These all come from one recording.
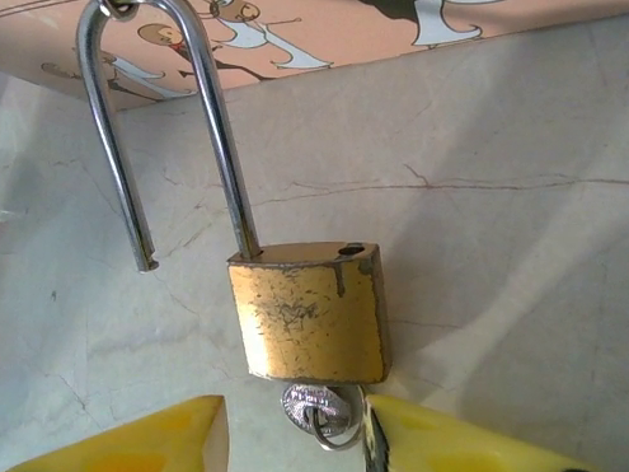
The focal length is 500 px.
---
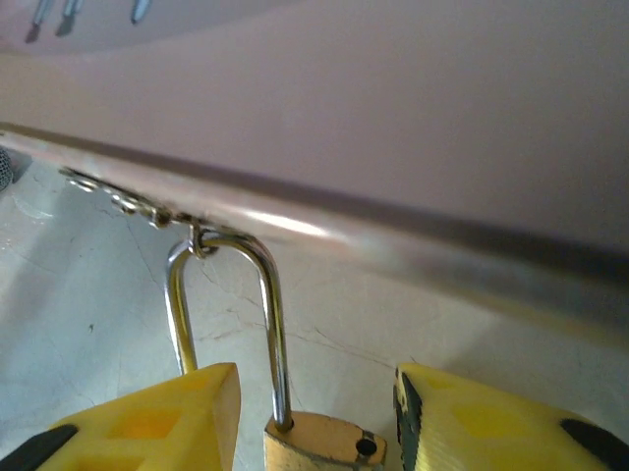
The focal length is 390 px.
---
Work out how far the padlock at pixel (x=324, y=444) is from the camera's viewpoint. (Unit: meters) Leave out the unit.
0.098
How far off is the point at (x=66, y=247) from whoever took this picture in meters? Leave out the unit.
0.230
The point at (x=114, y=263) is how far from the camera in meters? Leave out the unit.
0.197
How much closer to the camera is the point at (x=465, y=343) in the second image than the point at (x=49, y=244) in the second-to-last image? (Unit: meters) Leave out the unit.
0.120
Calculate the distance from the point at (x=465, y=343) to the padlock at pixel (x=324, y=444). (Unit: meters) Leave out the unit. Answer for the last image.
0.045
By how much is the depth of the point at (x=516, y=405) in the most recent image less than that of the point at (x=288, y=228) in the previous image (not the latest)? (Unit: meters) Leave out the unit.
0.058
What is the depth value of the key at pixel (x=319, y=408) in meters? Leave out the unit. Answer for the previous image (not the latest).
0.106
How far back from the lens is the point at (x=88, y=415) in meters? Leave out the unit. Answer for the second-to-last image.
0.173
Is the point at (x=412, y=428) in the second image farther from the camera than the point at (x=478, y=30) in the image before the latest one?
No
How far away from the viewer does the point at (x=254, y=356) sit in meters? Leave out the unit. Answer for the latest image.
0.136
